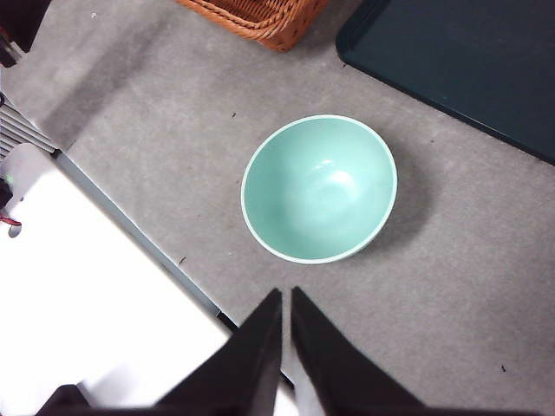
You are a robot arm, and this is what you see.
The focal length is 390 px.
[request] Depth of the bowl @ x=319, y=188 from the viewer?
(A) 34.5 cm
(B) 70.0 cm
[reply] A
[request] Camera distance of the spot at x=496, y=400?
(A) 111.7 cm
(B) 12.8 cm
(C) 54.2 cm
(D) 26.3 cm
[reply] D
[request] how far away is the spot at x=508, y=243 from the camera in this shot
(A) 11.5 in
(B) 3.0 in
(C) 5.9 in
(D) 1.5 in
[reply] A
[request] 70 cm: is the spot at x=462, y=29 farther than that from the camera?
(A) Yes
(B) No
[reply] B
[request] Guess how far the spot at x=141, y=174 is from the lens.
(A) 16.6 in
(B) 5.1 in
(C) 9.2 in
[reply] A
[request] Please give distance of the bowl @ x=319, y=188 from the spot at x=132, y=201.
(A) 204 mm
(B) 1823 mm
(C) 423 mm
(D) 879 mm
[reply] A
